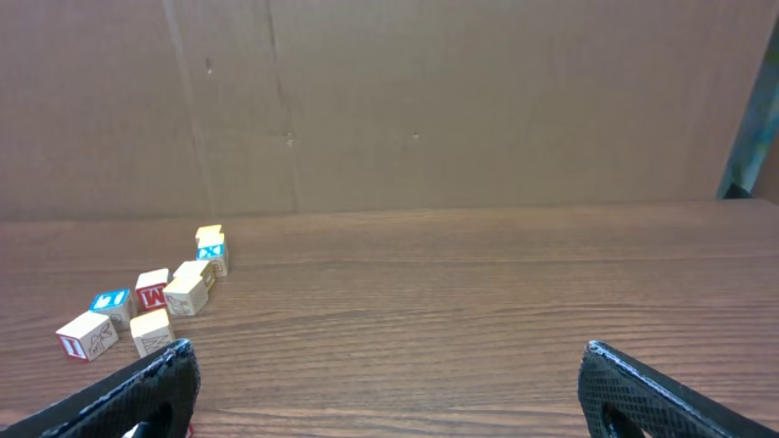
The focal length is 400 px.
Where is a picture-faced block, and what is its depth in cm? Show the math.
Position in the image: (112, 303)
Edges: (109, 316), (128, 290)
Size in pixels = √((128 - 109)² + (316 - 290)²) = 32 px
Actual size ≈ 3.0 cm
Distance from the camera = focal length · actual size / size in pixels = 400 · 3.0 / 32 = 37.5 cm
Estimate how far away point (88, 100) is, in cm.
58.8
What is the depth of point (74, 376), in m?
0.35
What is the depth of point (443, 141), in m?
0.59
